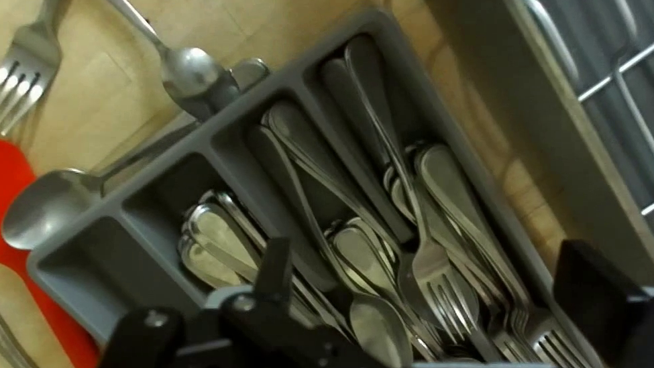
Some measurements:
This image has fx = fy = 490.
### What's the range from the camera to the cutlery tray near (103, 269), in mm?
325

### am i right that the point at (587, 308) is further from camera than the point at (512, 204)
No

### Would you say the point at (92, 363) lies more than 500mm from where the camera is?
No

### What's the camera depth reading for the point at (482, 243), in mm?
310

### Estimate the real-world distance between the point at (92, 363) and the cutlery tray near (103, 269). (Unit: mm)
82

### How long would a straight line from the point at (473, 267) to the point at (482, 243) be, in mm?
20

### How far would I have to move to get from the point at (512, 204) to the point at (31, 88) in a straight line, in mm?
314

